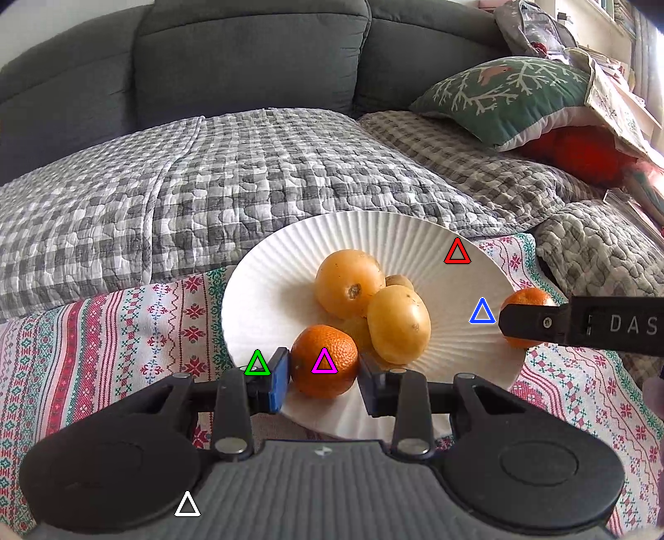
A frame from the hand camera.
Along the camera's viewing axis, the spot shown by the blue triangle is 0.207 metres out.
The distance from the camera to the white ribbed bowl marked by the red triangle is 0.246 metres.
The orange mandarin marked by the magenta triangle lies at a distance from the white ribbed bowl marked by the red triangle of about 0.171 metres.
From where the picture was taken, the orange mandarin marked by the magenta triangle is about 0.137 metres away.
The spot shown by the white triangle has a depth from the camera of 0.041 metres.
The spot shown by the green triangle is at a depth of 0.169 metres.
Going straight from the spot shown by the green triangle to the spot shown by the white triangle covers 0.129 metres.
